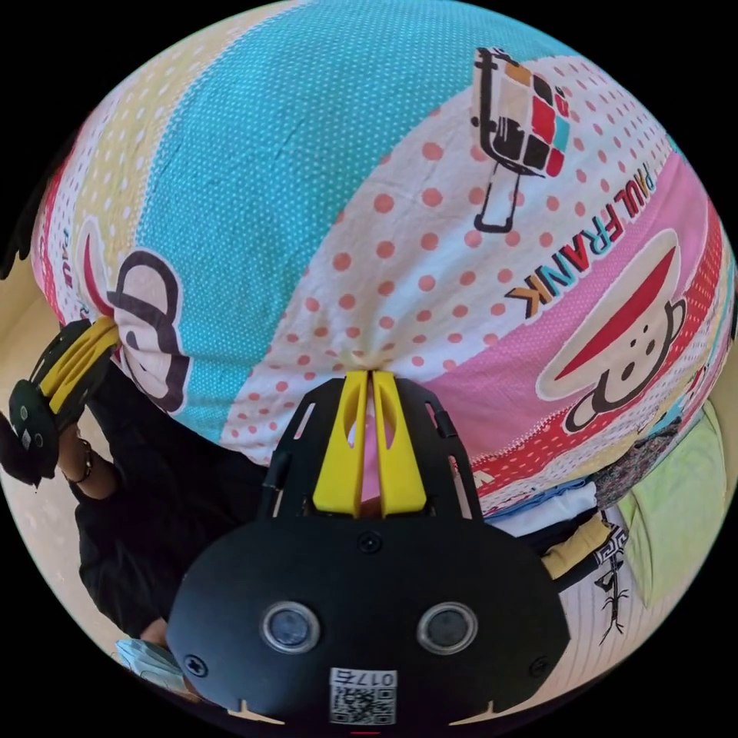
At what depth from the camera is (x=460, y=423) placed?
20.4 cm

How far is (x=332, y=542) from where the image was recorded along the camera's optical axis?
4.3 centimetres

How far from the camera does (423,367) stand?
0.590 ft

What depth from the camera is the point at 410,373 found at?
185 millimetres

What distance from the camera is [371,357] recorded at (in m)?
0.175

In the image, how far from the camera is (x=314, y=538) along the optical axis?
0.144 ft

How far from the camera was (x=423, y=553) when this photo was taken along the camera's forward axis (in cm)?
4.1

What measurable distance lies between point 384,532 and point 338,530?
1.2 cm

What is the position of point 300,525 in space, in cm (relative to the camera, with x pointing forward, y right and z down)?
(4.7, -1.8, 4.0)

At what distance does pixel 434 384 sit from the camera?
7.33 inches

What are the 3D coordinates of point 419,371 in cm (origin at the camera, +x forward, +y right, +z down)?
(18.3, 4.4, -0.2)

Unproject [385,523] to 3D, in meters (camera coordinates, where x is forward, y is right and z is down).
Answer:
(0.048, 0.004, 0.039)

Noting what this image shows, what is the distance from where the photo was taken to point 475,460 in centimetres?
24.0
